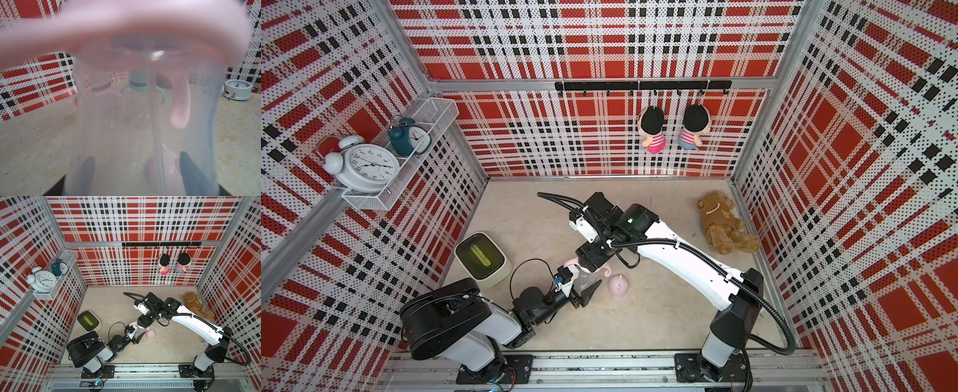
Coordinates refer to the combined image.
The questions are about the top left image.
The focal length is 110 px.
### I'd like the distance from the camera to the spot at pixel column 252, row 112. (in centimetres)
31.6

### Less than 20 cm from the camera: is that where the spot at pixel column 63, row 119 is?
No.

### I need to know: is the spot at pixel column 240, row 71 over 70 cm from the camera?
No.

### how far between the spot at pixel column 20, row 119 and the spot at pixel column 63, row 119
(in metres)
0.160

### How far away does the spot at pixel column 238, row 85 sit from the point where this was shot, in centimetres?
38.4

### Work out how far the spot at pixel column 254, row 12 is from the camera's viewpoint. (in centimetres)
38.9

